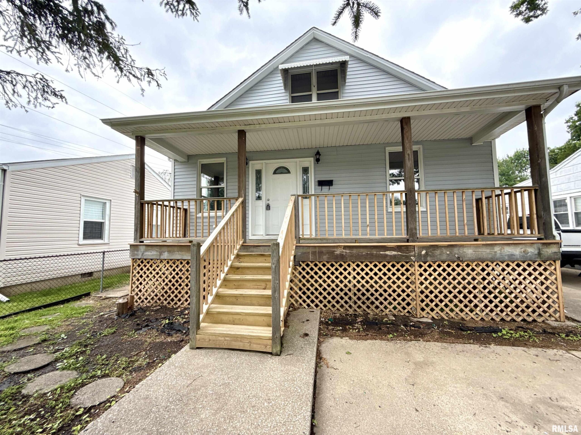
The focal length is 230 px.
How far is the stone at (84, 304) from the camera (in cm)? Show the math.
Edges: (74, 305), (93, 302)
Physical span ≈ 41.7 cm
Apparent span = √((93 - 74)² + (305 - 302)²) = 19 px
Depth = focal length · physical span / apparent span = 230 · 41.7 / 19 = 504.8 cm
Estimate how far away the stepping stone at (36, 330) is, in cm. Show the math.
Edges: (20, 331), (49, 328)
Physical span ≈ 44.8 cm
Apparent span = √((49 - 20)² + (331 - 328)²) = 29 px
Depth = focal length · physical span / apparent span = 230 · 44.8 / 29 = 355.3 cm
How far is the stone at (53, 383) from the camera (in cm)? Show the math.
Edges: (22, 393), (75, 371)
Physical span ≈ 58.3 cm
Apparent span = √((75 - 22)² + (393 - 371)²) = 57 px
Depth = focal length · physical span / apparent span = 230 · 58.3 / 57 = 235.2 cm
